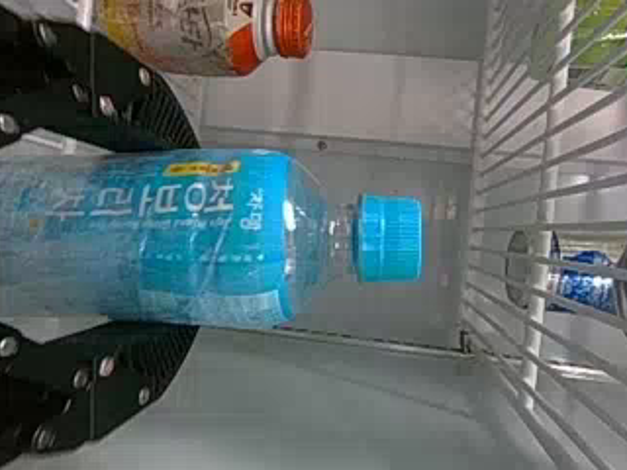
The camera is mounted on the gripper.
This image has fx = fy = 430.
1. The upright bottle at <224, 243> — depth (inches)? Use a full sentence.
In camera coordinates, the upright bottle at <224, 243> has a depth of 5.5 in.
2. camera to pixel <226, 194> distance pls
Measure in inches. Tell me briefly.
The camera sees pixel <226, 194> at a depth of 5.6 in.
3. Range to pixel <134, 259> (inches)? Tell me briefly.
The depth at pixel <134, 259> is 5.7 in.
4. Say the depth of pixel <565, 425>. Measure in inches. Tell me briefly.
The depth of pixel <565, 425> is 6.9 in.
